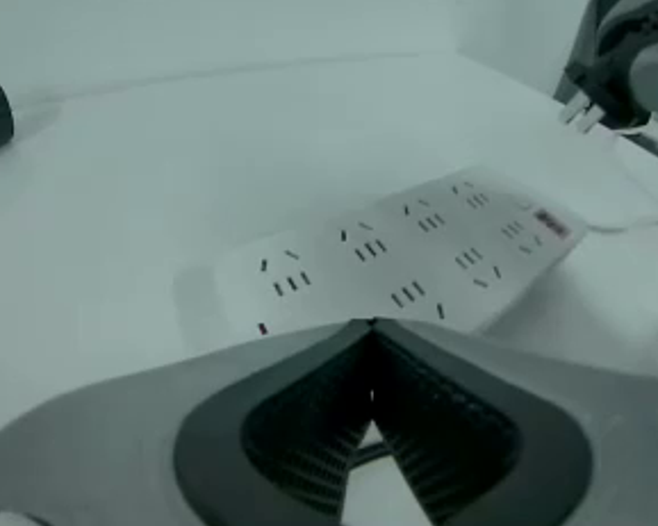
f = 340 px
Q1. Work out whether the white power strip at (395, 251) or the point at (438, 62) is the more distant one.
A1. The point at (438, 62)

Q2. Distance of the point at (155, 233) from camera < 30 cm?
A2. Yes

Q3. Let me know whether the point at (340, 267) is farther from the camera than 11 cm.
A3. Yes

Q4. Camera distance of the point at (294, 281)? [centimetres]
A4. 15.5 cm

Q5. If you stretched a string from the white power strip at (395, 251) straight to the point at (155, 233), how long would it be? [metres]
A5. 0.137 m

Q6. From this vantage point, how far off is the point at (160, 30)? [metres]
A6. 0.275 m

